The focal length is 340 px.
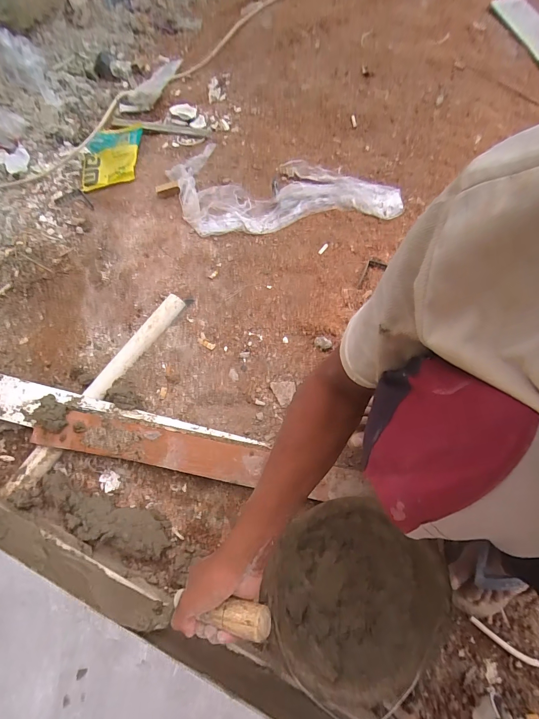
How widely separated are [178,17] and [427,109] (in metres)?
0.92

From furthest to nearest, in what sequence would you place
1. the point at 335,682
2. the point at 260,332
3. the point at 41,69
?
1. the point at 41,69
2. the point at 260,332
3. the point at 335,682

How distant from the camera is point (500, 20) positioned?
1.00m

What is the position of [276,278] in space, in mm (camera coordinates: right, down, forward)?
(17, -187, 793)

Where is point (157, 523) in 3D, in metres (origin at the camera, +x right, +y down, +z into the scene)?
(-0.207, 0.303, 0.634)

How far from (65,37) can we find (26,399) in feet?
4.42

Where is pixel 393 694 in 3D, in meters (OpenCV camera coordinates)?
(0.165, 0.444, 0.458)

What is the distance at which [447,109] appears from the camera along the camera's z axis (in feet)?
3.09

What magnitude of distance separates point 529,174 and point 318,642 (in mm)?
594

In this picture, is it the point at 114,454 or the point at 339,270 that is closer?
the point at 114,454

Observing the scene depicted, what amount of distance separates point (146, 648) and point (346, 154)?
1069 mm

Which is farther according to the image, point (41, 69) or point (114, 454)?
point (41, 69)

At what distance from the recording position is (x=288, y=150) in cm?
95.4

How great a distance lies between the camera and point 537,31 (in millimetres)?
980

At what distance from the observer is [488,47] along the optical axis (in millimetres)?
986

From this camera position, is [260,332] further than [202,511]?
Yes

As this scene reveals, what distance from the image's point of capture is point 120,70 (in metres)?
1.13

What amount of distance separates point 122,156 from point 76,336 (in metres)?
0.54

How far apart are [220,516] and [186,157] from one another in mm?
892

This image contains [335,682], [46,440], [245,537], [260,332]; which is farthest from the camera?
[260,332]

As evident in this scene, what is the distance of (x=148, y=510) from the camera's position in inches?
25.37

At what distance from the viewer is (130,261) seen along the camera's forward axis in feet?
2.71

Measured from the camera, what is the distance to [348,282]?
2.594 ft
